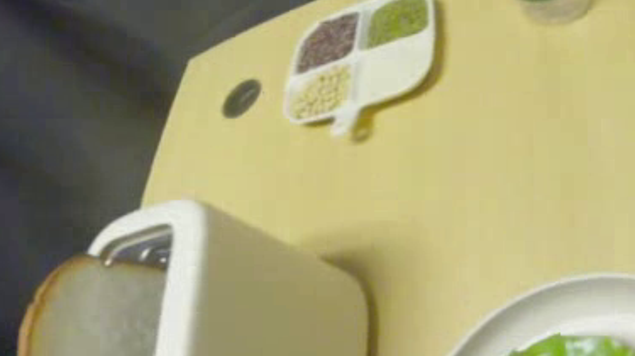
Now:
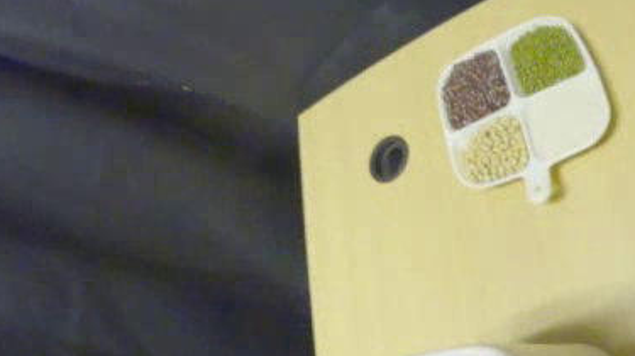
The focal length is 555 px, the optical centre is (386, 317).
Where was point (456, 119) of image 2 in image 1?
[302, 65]
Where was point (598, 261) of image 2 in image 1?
[378, 200]
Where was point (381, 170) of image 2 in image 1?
[233, 108]
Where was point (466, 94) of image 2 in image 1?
[320, 45]
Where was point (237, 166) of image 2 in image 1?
[122, 94]
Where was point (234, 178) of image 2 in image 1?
[115, 104]
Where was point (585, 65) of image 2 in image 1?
[426, 27]
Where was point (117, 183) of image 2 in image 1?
[9, 83]
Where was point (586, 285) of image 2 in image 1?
[360, 220]
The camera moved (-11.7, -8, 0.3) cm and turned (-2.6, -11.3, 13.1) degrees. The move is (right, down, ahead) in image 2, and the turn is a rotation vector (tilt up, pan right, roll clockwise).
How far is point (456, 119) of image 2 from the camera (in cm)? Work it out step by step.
Match in image 1: (302, 65)
Lens distortion: too large to triangulate
Depth by eye ≈ 49.9 cm
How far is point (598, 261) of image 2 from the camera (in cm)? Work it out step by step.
Match in image 1: (378, 200)
Lens distortion: too large to triangulate
Depth by eye ≈ 41.4 cm
